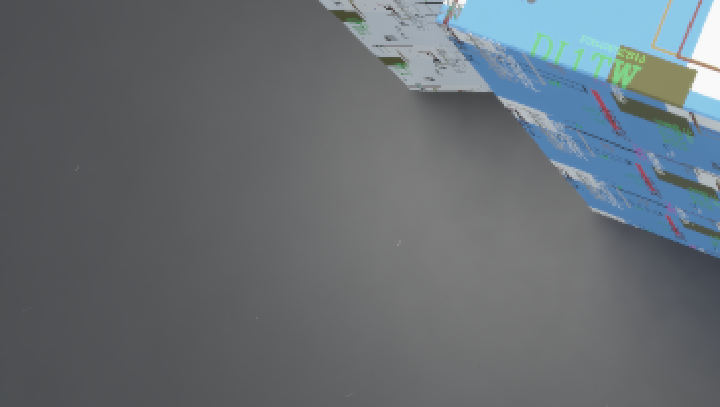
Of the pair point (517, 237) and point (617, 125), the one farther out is point (517, 237).
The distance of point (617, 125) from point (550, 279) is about 9.7 in.
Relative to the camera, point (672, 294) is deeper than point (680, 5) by 10.9 in.
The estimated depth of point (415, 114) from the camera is 29.5 in.
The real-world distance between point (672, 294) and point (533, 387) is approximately 3.1 in.
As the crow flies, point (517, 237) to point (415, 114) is 3.3 in.
